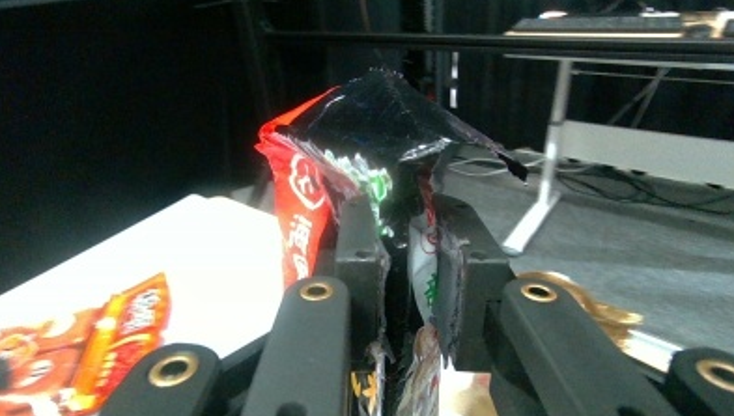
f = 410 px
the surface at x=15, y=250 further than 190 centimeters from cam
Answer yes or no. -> no
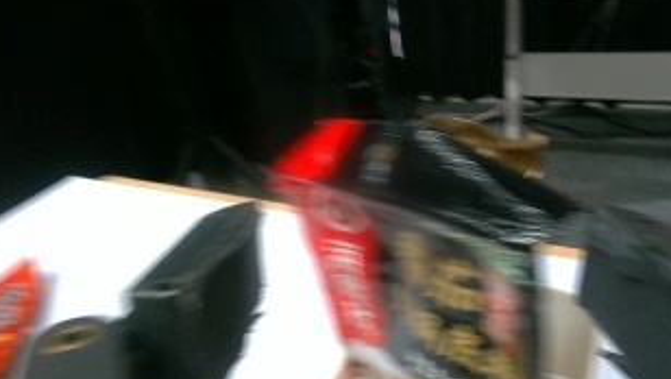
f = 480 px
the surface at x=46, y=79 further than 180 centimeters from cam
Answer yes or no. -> no
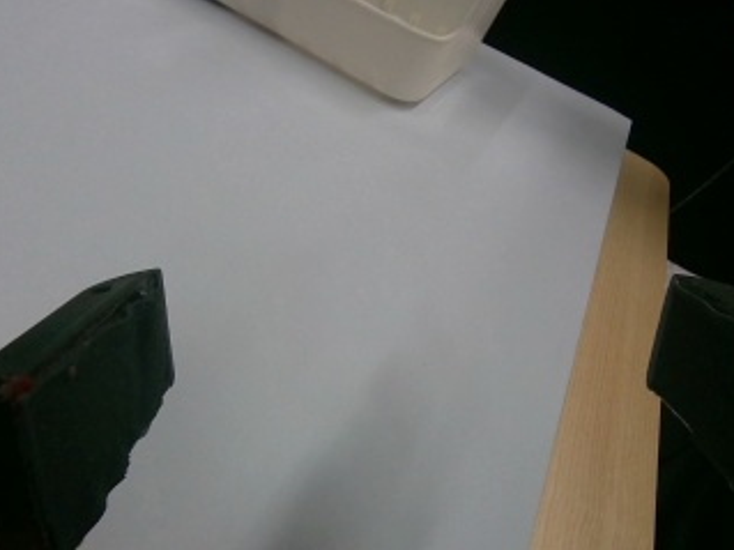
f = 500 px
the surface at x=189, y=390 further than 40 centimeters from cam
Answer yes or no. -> no
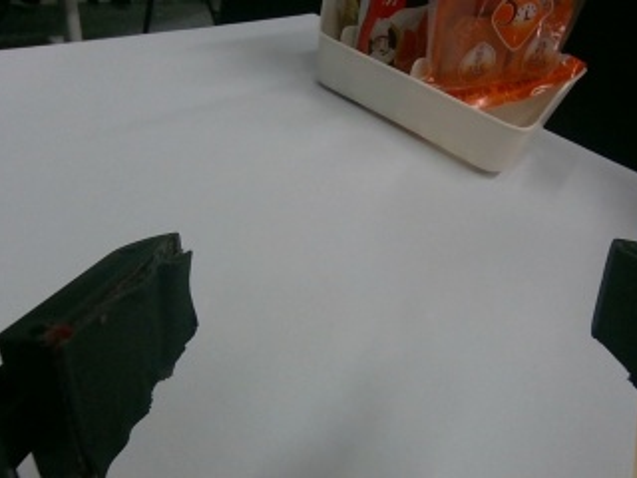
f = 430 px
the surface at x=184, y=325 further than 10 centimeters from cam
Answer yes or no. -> no
